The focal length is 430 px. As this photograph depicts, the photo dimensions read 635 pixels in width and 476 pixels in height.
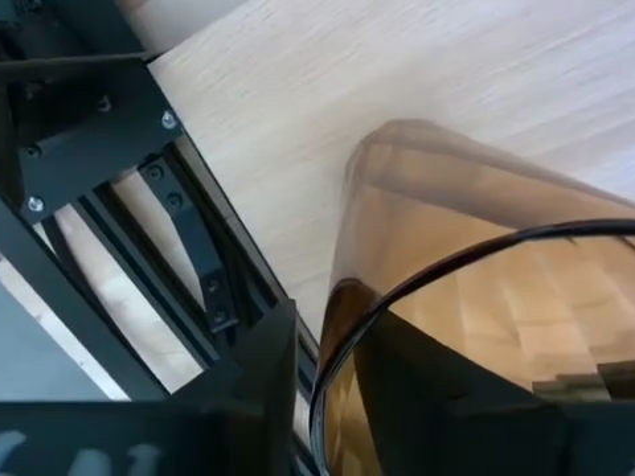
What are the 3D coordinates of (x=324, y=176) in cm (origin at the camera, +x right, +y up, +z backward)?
(0.3, 3.3, -23.0)

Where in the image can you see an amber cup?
(476, 226)

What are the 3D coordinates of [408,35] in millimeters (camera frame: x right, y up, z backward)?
(41, 93, -200)

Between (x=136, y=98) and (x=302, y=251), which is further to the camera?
(x=302, y=251)

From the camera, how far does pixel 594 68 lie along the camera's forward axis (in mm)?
207

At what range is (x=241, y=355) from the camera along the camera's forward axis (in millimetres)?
72

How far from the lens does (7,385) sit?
14.56 inches

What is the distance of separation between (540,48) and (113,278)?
0.289 metres

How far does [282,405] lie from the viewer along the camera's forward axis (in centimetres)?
7.0

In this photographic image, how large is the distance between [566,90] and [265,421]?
0.221m

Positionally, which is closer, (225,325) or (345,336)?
(345,336)

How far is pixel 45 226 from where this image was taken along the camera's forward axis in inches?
10.83

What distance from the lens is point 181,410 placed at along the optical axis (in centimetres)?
3.4

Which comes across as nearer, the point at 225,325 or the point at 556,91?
the point at 556,91

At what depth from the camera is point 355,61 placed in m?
0.205

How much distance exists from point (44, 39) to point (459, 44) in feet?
0.611

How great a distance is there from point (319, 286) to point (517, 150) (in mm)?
129

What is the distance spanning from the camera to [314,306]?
0.269 m
